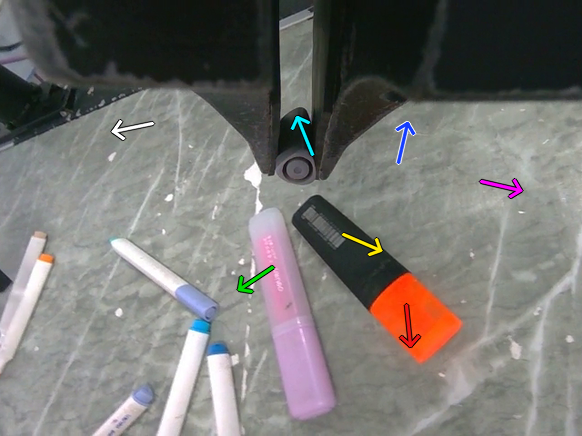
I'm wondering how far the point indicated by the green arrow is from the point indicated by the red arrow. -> Best guess: 11.1 centimeters.
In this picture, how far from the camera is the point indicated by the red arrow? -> Its depth is about 17.5 centimeters.
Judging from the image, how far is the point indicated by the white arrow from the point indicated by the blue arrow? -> Best guess: 29.3 centimeters.
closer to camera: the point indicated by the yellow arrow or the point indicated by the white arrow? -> The point indicated by the yellow arrow, it seems.
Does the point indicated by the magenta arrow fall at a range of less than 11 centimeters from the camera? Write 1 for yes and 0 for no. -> 0
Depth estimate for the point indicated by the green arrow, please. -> The depth is 24.6 centimeters.
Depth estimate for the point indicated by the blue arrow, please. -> I'd say 23.4 centimeters.
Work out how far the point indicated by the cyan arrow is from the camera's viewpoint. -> 13.1 centimeters.
